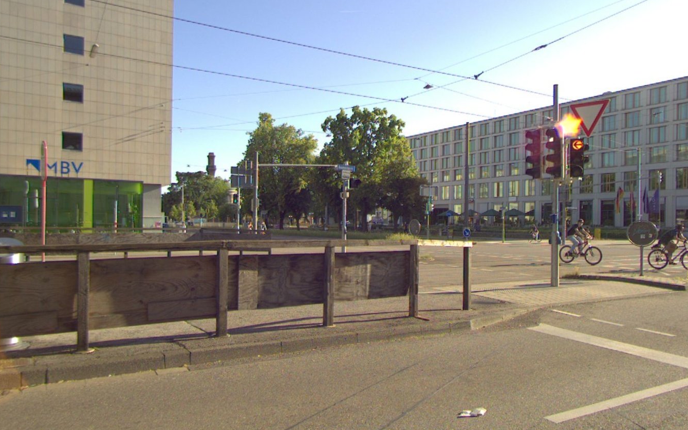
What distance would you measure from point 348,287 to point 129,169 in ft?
114

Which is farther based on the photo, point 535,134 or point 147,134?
point 147,134

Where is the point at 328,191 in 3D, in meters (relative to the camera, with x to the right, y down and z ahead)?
(-2.27, -3.11, 71.24)

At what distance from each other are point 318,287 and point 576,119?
7.75 m

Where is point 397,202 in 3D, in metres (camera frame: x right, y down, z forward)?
(6.35, -1.50, 61.11)

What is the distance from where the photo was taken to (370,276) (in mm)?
6914

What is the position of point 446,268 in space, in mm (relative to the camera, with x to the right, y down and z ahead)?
(3054, 1562, 15322)

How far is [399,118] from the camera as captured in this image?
222ft

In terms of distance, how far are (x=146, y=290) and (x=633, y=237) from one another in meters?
12.7

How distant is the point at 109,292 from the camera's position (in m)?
5.13

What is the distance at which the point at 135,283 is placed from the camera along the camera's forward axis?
527 cm

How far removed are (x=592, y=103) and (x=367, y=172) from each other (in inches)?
2025

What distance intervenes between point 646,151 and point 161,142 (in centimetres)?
7484

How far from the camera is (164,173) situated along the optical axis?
38.5 metres

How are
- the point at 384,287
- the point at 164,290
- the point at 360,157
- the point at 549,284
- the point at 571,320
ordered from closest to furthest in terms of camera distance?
the point at 164,290 → the point at 384,287 → the point at 571,320 → the point at 549,284 → the point at 360,157

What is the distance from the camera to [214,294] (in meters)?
5.64

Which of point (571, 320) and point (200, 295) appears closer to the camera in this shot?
point (200, 295)

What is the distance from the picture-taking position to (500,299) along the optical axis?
29.8ft

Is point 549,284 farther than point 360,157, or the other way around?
point 360,157

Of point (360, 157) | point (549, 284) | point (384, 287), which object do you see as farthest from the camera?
point (360, 157)

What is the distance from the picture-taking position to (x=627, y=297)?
9937mm

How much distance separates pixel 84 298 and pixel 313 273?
2639 mm

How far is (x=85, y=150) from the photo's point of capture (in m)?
35.5
